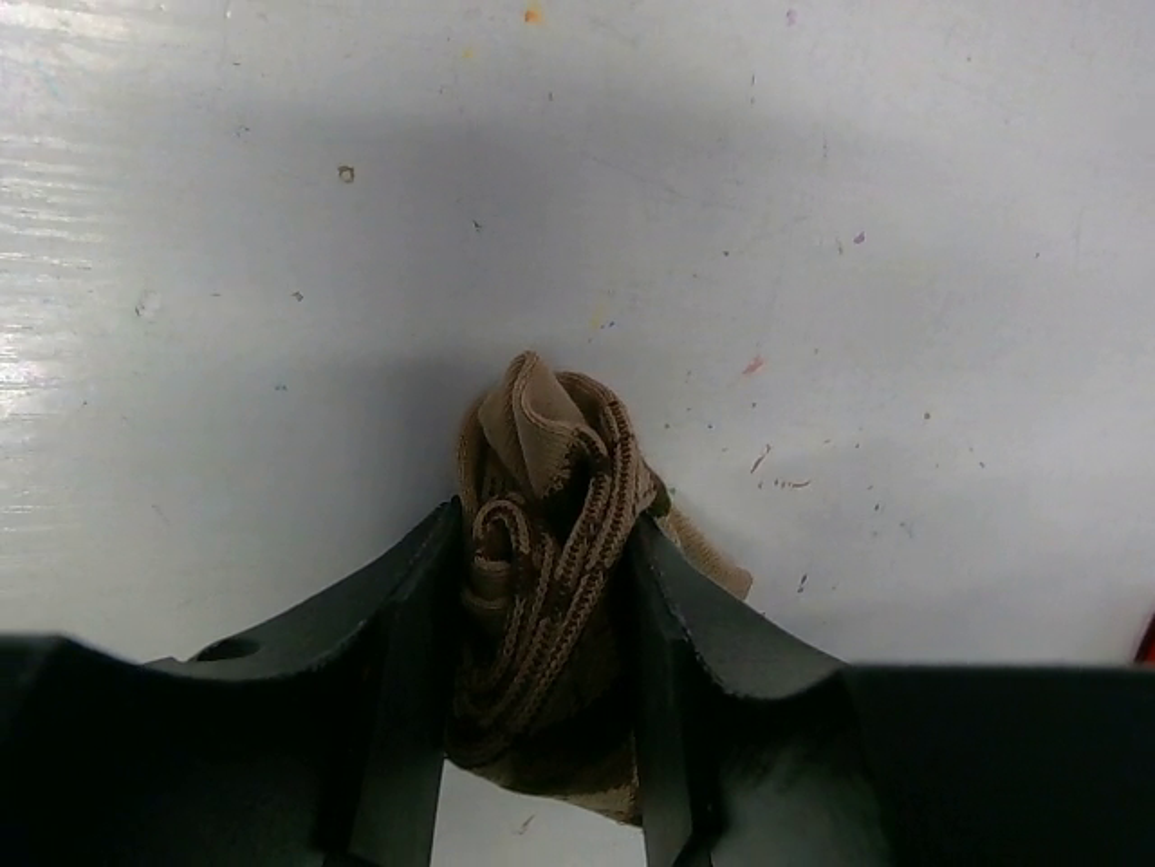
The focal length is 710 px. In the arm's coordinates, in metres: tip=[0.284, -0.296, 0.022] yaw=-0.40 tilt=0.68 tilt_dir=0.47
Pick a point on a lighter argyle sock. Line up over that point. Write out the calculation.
Lighter argyle sock: at (551, 488)
Going straight down, the gripper lands at: (546, 522)
Gap right in the picture ~ -0.005 m
Gap up in the picture ~ 0.014 m
Picture right, in the arm's axes = (cos(yaw), sin(yaw)) = (cos(-0.40), sin(-0.40)) = (0.921, -0.389)
Picture up, in the arm's axes = (-sin(yaw), cos(yaw)) = (0.389, 0.921)
Move = gap right * picture right + gap up * picture up = -0.005 * (0.921, -0.389) + 0.014 * (0.389, 0.921) = (0.001, 0.015) m
Target = tip + move = (0.284, -0.296) + (0.001, 0.015) = (0.285, -0.281) m
Distance to move = sqrt(0.001**2 + 0.015**2) = 0.015 m
Already lined up (within 0.02 m)? 0.015 < 0.02, so yes
